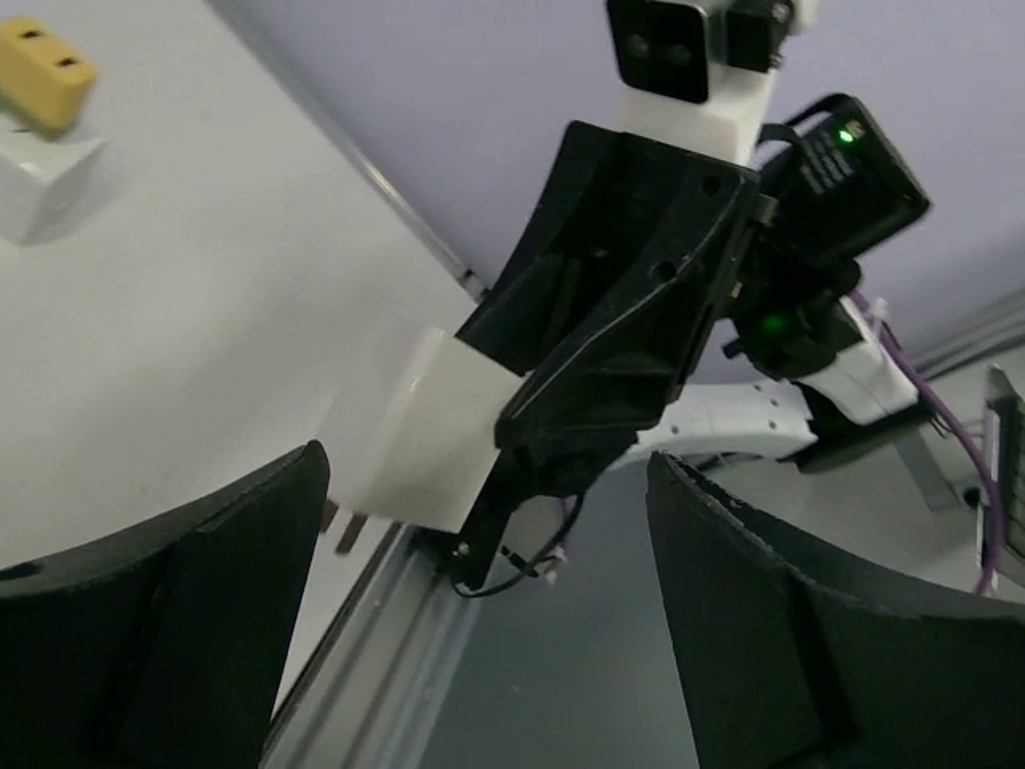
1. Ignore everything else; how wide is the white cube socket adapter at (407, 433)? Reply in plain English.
The real-world width of the white cube socket adapter at (407, 433) is close to 5.1 cm.
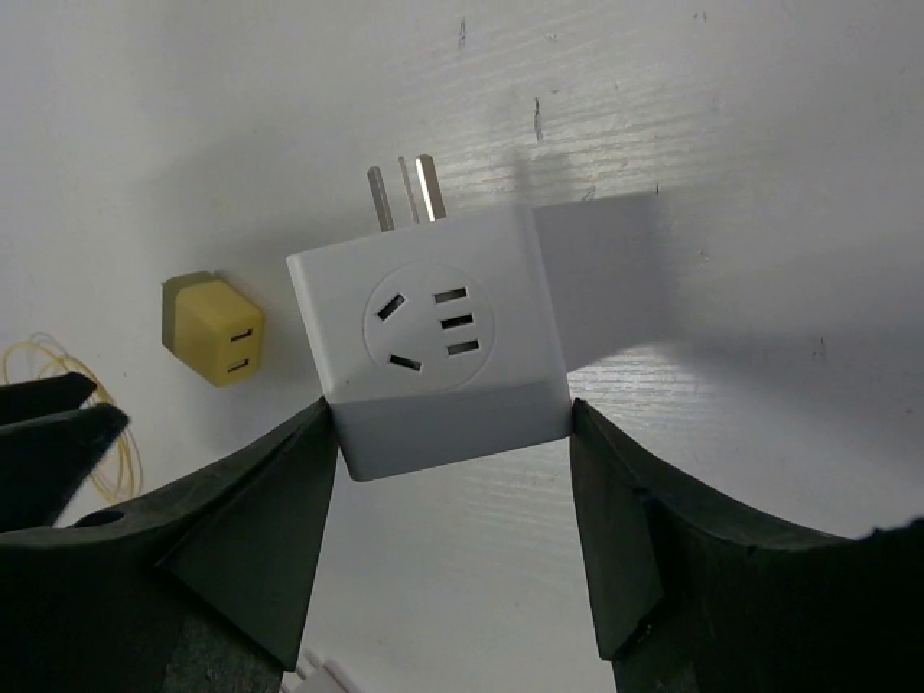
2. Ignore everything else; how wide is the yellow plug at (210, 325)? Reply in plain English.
The real-world width of the yellow plug at (210, 325) is close to 5.5 cm.
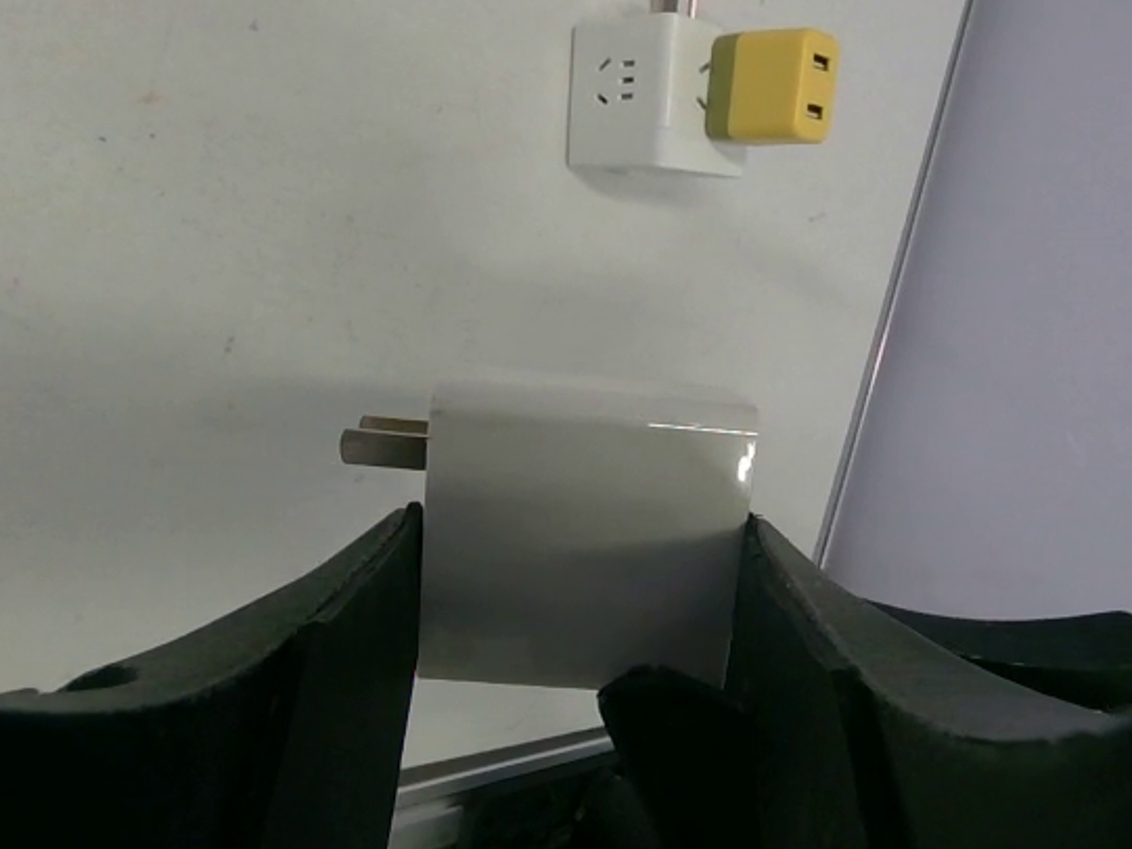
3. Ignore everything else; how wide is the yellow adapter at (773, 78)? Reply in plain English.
The real-world width of the yellow adapter at (773, 78) is close to 4.9 cm.
